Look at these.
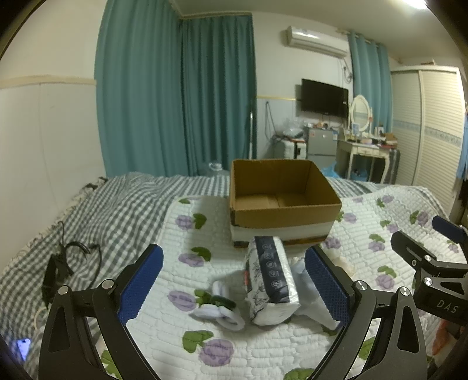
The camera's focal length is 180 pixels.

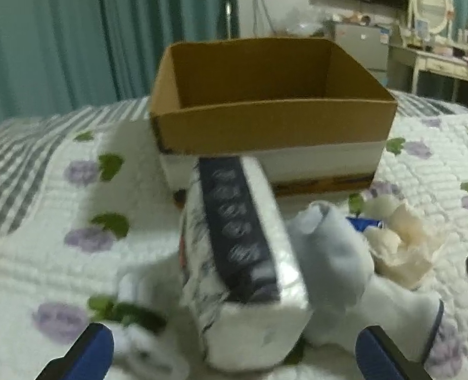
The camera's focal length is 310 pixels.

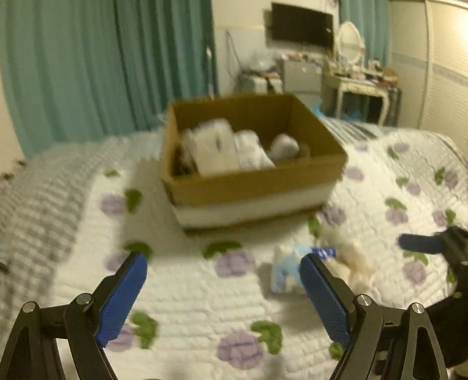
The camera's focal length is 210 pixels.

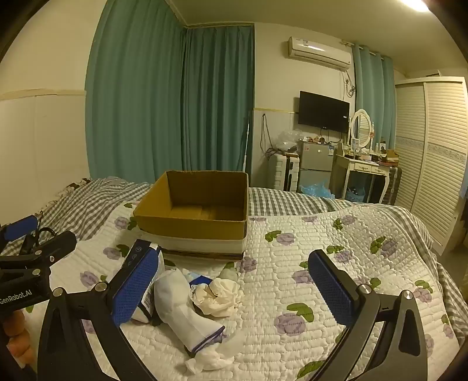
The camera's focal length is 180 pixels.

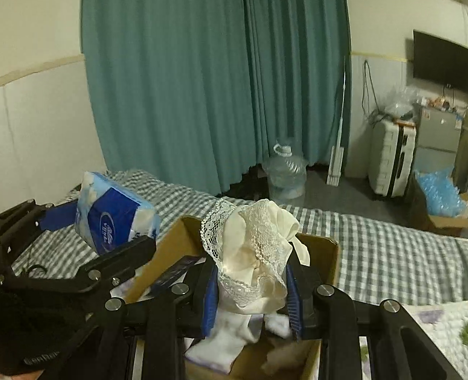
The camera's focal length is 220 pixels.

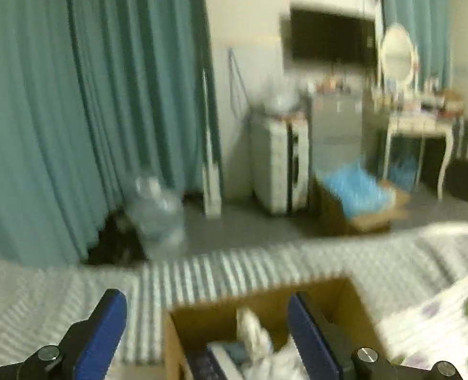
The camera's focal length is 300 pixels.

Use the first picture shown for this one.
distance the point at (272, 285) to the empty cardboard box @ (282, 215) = 5.5 in
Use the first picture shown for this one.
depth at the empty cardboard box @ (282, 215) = 12.0 in
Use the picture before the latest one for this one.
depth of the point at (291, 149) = 58.3 in
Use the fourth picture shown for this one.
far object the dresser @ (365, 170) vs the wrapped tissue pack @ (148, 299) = the dresser
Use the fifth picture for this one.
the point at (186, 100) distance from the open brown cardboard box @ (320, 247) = 47.6 in
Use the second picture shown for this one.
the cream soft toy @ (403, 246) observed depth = 7.3 in
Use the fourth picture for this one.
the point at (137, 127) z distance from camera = 48.2 in
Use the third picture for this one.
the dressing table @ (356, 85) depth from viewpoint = 67.5 in
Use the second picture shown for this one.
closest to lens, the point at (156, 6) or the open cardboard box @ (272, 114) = the open cardboard box @ (272, 114)
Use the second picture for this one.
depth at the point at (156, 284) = 8.2 in
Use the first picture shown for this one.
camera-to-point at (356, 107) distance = 72.6 in
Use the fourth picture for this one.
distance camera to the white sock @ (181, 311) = 8.0 in
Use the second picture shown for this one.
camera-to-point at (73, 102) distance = 55.5 in
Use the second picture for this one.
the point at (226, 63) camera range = 15.3 in
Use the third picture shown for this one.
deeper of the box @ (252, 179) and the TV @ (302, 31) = the TV
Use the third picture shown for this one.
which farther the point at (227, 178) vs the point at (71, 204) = the point at (71, 204)
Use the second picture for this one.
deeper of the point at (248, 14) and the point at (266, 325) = the point at (248, 14)
